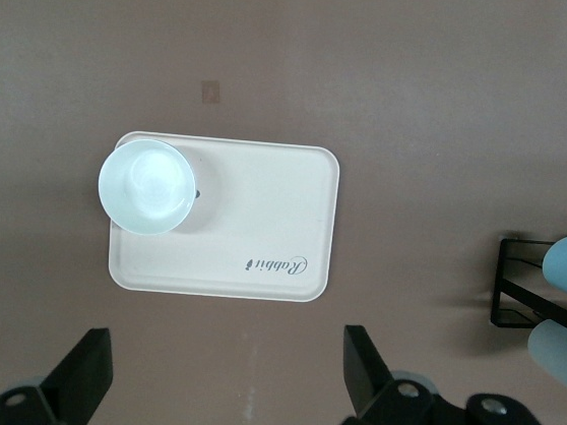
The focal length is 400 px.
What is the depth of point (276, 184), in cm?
55.0
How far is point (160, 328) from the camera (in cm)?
56.9
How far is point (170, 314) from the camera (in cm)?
56.8
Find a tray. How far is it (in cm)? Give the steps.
Pixel: (254, 239)
Edge pixels: (217, 295), (229, 140)
Apparent size = √((229 - 217)² + (295 - 140)²) = 155 px
Actual size ≈ 22.1 cm
Depth = focal length · actual size / apparent size = 400 · 22.1 / 155 = 57.0 cm
